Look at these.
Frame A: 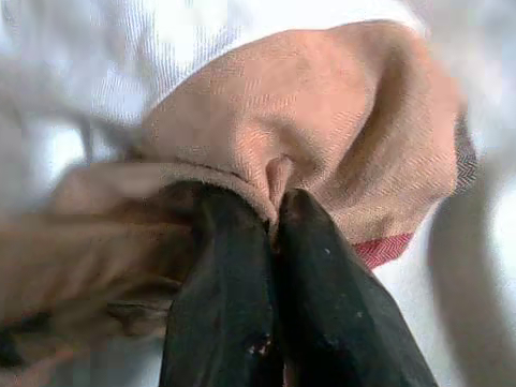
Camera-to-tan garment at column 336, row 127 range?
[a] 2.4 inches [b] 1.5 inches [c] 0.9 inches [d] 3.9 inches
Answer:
d
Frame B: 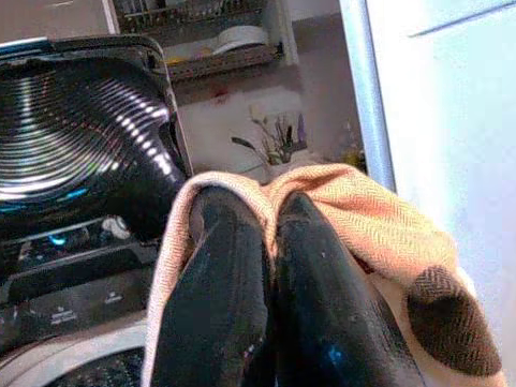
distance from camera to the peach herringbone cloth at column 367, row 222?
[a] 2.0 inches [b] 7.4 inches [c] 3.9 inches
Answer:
c
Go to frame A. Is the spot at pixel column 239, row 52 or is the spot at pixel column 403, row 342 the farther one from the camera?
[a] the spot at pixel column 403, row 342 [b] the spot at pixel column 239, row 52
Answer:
b
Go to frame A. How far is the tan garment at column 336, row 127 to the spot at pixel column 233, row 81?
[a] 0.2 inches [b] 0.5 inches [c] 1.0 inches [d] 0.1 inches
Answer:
c
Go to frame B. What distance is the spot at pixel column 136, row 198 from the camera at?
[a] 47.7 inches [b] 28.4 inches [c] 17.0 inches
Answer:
b
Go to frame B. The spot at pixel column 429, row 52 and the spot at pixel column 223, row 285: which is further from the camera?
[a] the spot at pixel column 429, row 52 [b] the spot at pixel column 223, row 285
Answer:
a
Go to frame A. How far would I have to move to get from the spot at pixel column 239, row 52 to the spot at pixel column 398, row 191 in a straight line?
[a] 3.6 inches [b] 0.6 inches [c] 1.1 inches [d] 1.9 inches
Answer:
d
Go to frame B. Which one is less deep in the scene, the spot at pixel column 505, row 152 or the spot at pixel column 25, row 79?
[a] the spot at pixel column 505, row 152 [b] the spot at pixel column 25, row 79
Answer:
a
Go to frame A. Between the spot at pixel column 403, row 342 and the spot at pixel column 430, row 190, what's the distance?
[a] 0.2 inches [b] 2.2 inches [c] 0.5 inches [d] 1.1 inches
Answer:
b
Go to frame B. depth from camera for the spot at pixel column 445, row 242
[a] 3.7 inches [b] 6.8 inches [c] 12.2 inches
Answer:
a
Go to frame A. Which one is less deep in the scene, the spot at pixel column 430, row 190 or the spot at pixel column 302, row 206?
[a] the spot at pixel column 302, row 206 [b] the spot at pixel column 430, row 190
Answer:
a
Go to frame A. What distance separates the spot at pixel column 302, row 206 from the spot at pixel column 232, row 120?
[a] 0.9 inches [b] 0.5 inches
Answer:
a
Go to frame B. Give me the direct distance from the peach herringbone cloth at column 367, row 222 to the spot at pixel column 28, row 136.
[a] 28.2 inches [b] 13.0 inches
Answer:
a
